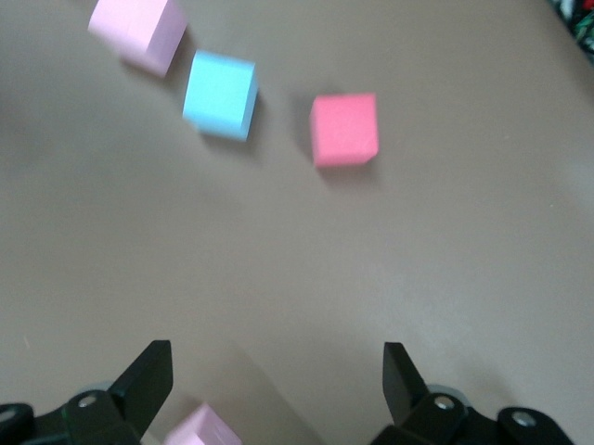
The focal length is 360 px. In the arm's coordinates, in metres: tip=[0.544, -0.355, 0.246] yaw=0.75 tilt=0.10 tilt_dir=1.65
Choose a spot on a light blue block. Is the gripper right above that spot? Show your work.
Light blue block: at (221, 92)
Spot straight below the gripper: (277, 279)
Error right in the image ≈ -0.051 m
Error up in the image ≈ 0.193 m
Image right, in the arm's axes = (cos(yaw), sin(yaw)) = (cos(0.75), sin(0.75)) = (0.732, 0.682)
Image up, in the arm's axes = (-sin(yaw), cos(yaw)) = (-0.682, 0.732)
Move = error right · image right + error up · image up = -0.051 · (0.732, 0.682) + 0.193 · (-0.682, 0.732) = (-0.169, 0.106) m
Target = tip + move = (0.544, -0.355) + (-0.169, 0.106) = (0.375, -0.249) m
Distance to move = √((-0.169)² + 0.106²) = 0.199 m
Lined up (within 0.02 m)? 0.199 ≥ 0.02, so no
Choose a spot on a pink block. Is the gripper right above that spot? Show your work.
Pink block: at (343, 120)
Spot straight below the gripper: (277, 279)
Error right in the image ≈ 0.068 m
Error up in the image ≈ 0.164 m
Image right, in the arm's axes = (cos(yaw), sin(yaw)) = (cos(0.75), sin(0.75)) = (0.732, 0.682)
Image up, in the arm's axes = (-sin(yaw), cos(yaw)) = (-0.682, 0.732)
Move = error right · image right + error up · image up = 0.068 · (0.732, 0.682) + 0.164 · (-0.682, 0.732) = (-0.062, 0.166) m
Target = tip + move = (0.544, -0.355) + (-0.062, 0.166) = (0.482, -0.189) m
Distance to move = √((-0.062)² + 0.166²) = 0.177 m
Lined up (within 0.02 m)? 0.177 ≥ 0.02, so no
